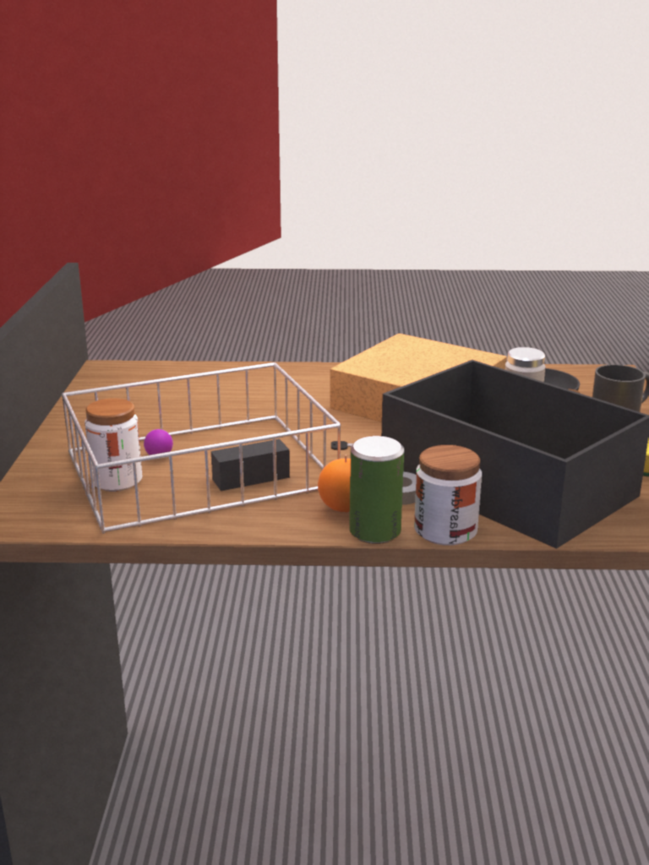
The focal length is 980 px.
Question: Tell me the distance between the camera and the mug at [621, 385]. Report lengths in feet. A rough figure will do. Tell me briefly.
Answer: Looks like 5 ft.

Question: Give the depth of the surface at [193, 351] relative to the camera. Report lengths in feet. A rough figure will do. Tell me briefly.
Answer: The depth is 15 ft.

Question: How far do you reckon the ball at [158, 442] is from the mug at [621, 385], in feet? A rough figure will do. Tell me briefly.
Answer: Around 2 ft.

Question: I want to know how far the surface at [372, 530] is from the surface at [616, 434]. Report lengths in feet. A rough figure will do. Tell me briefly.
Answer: My estimate is 1 ft.

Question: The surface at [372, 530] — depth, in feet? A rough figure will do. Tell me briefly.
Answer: That's 4 ft.

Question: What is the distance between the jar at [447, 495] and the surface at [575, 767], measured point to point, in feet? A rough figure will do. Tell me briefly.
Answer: I get 4 ft.

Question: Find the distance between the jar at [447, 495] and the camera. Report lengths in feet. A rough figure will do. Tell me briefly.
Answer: Its depth is about 4 ft.

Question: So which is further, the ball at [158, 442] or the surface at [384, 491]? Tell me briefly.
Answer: The ball at [158, 442] is farther.

